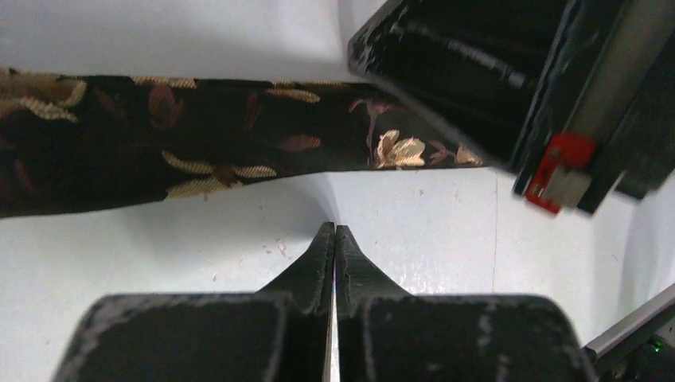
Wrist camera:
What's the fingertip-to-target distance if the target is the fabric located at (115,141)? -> 8.7 centimeters.
